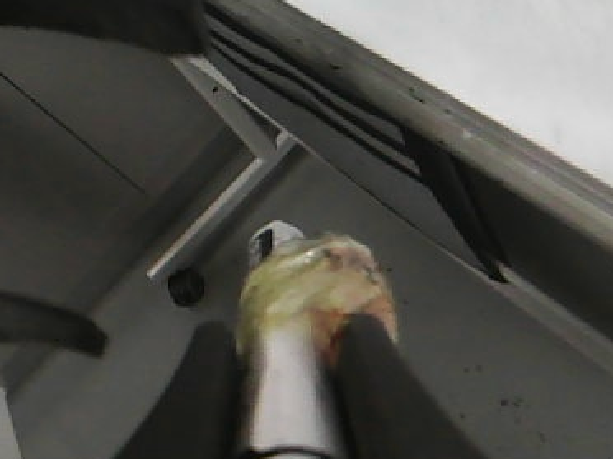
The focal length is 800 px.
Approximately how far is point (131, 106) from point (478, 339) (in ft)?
2.04

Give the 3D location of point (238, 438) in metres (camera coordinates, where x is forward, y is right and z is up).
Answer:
(0.087, -0.007, -0.022)

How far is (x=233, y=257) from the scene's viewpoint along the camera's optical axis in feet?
4.63

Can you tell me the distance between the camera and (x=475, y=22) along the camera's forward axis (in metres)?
0.28

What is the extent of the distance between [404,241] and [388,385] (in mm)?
1196

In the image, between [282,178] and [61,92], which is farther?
[282,178]

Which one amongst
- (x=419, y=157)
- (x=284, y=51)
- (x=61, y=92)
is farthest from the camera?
(x=61, y=92)

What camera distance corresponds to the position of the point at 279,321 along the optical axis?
10.9cm

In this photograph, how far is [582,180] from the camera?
265 millimetres

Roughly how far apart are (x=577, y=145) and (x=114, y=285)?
1259 millimetres

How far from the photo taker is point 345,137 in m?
0.62

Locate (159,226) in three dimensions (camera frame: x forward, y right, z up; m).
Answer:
(1.422, -0.261, 0.006)

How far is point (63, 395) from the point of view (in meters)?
1.44

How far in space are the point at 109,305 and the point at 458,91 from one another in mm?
1244

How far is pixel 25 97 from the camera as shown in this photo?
3.656ft

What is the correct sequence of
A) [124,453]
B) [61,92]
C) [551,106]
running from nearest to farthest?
[124,453] → [551,106] → [61,92]

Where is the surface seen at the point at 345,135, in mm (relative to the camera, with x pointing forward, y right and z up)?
(622, 30, 73)

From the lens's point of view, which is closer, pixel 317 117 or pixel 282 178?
pixel 317 117

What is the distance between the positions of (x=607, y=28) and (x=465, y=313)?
971 mm

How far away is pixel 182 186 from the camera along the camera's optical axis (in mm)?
1405

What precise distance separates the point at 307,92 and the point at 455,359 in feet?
2.17

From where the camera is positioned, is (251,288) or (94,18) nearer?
(251,288)

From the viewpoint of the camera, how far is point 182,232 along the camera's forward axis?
1426 mm
